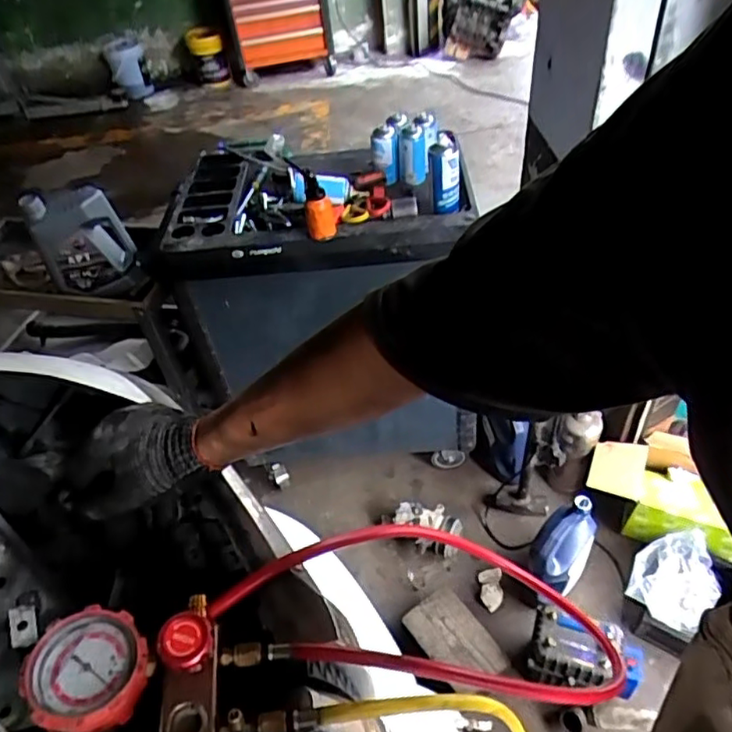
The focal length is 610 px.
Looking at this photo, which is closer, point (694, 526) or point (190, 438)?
point (190, 438)

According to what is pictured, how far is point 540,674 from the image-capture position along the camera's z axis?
1232 millimetres

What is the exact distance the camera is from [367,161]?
1.063 metres

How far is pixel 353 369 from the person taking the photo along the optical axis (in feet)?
1.381

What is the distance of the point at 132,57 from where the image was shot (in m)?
1.129

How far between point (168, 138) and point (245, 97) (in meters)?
0.311

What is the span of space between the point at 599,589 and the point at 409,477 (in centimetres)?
51.0

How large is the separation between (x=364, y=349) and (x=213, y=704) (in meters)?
0.242

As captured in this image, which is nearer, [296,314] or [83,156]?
[296,314]

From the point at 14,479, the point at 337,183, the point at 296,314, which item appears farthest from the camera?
the point at 296,314

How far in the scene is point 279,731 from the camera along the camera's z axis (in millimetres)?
388

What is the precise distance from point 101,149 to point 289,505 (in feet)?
3.426

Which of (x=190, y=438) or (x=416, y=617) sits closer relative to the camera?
(x=190, y=438)

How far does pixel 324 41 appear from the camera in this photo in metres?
1.161

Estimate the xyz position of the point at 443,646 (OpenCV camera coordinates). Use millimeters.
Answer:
(168, 607, 1324)

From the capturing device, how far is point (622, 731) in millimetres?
1170

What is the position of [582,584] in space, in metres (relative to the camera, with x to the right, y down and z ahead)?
(0.483, 0.488, 1.365)

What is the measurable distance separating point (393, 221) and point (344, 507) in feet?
2.796

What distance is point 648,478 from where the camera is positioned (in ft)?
4.329

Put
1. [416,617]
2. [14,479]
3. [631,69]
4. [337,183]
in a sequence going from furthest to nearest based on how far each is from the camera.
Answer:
[416,617], [337,183], [631,69], [14,479]

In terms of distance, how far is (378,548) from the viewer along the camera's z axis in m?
1.513

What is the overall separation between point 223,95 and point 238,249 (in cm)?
45.5

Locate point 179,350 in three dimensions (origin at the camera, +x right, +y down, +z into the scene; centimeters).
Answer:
(-44.8, -3.8, 146.9)
